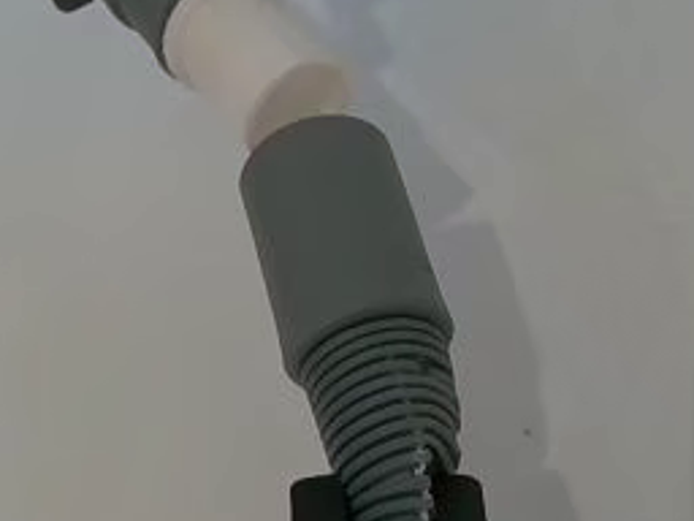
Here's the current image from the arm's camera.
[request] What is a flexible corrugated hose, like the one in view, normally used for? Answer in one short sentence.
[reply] It carries air or fluid between two points while still being able to bend.
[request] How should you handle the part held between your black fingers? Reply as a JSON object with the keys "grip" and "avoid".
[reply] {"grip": "firm but gentle, just enough to stop it slipping", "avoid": "crushing it or bending it sharply"}
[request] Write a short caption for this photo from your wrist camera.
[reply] Gripper holding a grey ribbed hose end
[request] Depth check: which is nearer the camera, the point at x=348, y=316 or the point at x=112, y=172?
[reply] The point at x=348, y=316
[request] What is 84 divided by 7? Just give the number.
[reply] 12
